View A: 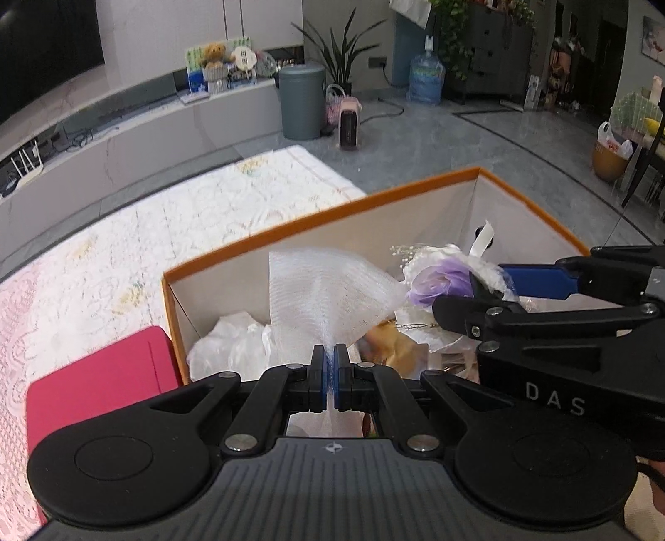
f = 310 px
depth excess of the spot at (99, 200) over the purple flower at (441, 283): 104.1 cm
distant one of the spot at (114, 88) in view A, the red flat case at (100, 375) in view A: the spot at (114, 88) in view A
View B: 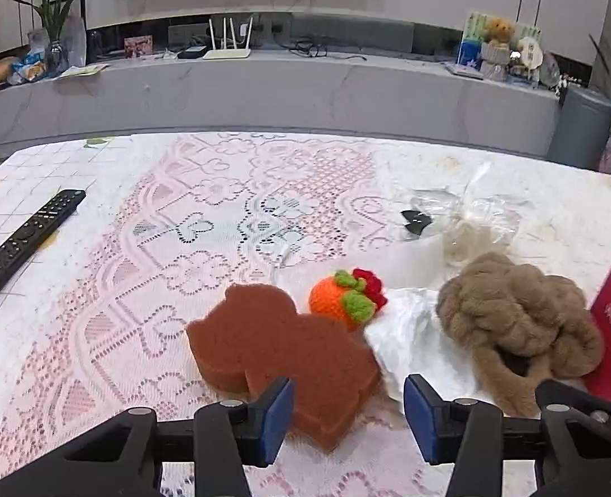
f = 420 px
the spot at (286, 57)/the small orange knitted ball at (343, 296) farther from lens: the spot at (286, 57)
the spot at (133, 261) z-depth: 35.4 cm
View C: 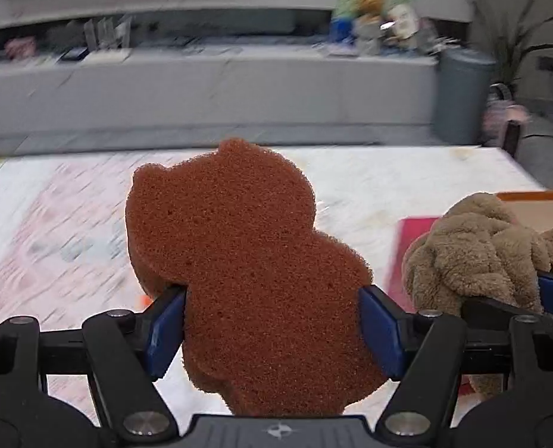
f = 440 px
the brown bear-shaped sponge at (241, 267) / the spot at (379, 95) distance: 183.5 cm
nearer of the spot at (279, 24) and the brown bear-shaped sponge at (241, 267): the brown bear-shaped sponge at (241, 267)
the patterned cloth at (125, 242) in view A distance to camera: 35.8 cm
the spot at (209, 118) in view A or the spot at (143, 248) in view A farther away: the spot at (209, 118) in view A
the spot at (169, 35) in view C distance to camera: 183.3 cm
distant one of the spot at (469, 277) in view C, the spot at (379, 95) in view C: the spot at (379, 95) in view C
